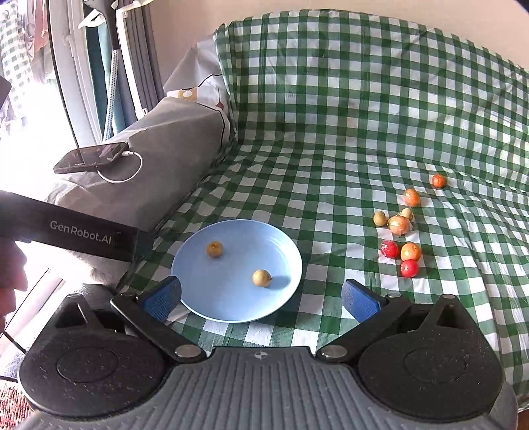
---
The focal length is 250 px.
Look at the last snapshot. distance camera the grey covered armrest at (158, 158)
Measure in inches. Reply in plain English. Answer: 17.0 in.
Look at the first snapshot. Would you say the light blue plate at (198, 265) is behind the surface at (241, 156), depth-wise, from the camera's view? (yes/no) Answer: no
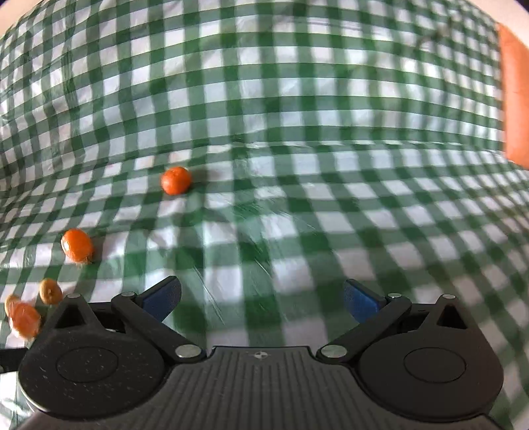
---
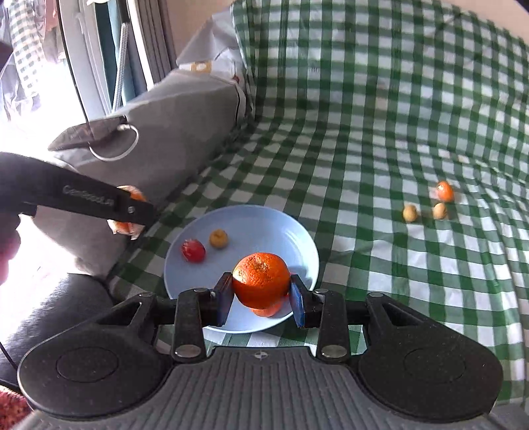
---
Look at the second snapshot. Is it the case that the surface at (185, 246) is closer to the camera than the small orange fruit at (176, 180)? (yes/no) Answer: yes
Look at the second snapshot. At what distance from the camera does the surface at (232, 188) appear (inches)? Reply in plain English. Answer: I'd say 11.7 in.
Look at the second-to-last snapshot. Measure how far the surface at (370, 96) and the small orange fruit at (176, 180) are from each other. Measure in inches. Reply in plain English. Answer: Approximately 13.4 in.
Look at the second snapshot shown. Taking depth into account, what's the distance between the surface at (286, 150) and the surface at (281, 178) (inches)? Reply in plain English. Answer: approx 2.2 in
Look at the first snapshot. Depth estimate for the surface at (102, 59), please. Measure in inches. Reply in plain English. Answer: Around 25.3 in.
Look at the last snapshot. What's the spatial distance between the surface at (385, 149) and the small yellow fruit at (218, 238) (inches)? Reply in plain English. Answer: Just about 17.3 in.
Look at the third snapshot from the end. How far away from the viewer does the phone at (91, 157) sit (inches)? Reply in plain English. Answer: Its depth is about 14.0 in.
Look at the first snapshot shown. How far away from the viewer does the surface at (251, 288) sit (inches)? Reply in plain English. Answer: I'd say 13.8 in.
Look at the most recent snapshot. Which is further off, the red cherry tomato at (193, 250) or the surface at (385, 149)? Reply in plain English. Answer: I'd go with the surface at (385, 149).
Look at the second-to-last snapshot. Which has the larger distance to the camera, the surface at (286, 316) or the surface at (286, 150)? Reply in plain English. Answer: The surface at (286, 150) is the farther one.
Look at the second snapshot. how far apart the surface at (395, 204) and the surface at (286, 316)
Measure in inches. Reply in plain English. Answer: Estimated: 7.9 in.
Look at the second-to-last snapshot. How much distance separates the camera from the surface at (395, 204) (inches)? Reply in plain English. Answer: It's roughly 10.8 in from the lens.
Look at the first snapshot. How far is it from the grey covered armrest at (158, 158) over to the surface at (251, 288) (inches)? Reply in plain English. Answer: Around 11.5 in, point to point.
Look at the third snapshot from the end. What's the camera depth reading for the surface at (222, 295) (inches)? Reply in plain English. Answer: 13.4 in.
